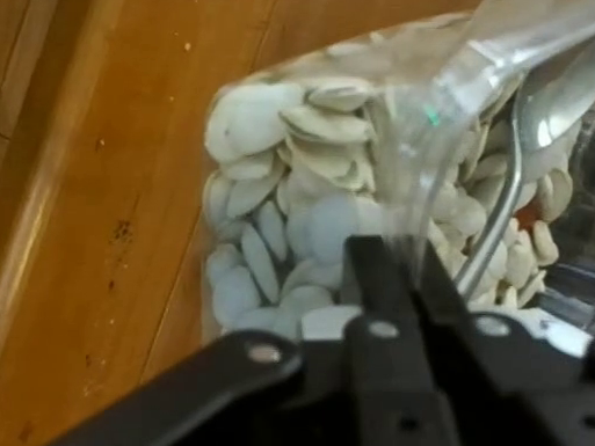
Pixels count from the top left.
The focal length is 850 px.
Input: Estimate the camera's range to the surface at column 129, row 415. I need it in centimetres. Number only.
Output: 10.6
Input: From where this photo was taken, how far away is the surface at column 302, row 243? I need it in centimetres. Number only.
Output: 17.9
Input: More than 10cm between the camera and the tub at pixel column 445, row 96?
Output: Yes
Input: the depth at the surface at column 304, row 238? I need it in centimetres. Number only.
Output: 17.8
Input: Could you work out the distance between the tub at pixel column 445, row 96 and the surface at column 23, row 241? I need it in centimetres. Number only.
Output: 22.3
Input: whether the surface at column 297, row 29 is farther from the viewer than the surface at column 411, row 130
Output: Yes
